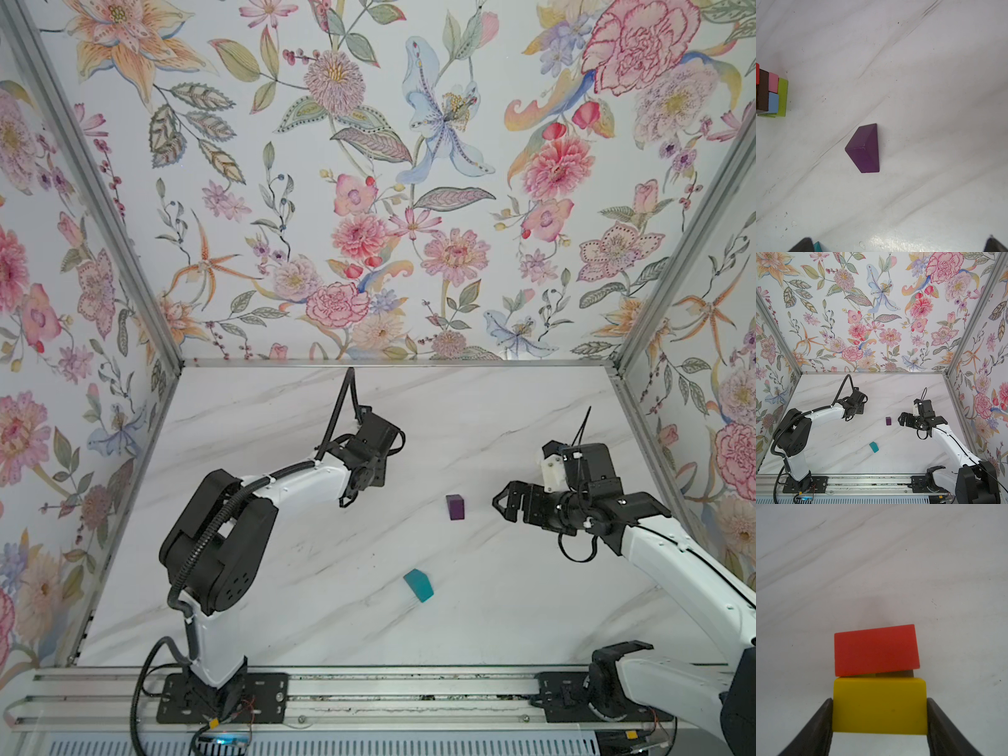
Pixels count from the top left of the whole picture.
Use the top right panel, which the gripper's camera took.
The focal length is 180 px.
how far from the tower at [763, 89] are the gripper tips right now
A) 548 millimeters B) 306 millimeters C) 171 millimeters
B)
